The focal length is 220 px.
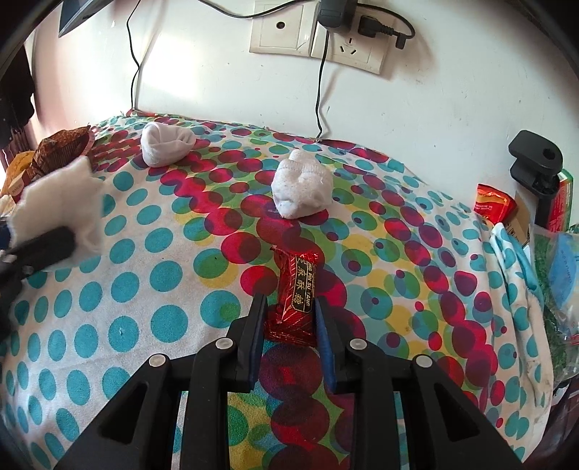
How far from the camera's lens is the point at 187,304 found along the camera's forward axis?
0.123 meters

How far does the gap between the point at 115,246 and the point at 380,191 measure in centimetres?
26.0

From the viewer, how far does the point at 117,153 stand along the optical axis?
231 millimetres

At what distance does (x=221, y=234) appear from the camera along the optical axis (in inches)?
6.35

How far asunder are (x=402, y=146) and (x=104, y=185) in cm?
35.6

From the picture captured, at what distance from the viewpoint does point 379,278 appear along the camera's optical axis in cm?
15.2

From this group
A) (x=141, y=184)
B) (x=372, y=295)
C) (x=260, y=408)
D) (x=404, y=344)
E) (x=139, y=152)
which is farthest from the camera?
(x=139, y=152)

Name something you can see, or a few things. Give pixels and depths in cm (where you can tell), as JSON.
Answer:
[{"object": "red candy bar", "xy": [296, 286], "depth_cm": 11.7}, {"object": "black clamp", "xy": [535, 159]}, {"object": "wall sockets", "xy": [350, 53]}]

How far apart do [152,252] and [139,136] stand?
0.258 meters

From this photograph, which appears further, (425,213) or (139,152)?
(139,152)

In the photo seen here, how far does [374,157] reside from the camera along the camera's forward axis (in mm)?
268

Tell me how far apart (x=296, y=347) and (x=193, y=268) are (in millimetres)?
84

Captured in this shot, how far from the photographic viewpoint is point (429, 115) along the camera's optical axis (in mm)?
198

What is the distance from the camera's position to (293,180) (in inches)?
6.41

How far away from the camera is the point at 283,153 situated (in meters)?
0.246

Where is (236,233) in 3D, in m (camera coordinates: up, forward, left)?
(0.009, 0.163, 0.040)

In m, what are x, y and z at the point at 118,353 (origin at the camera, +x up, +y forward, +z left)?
(-0.065, 0.093, 0.104)

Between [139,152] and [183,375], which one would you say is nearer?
[183,375]
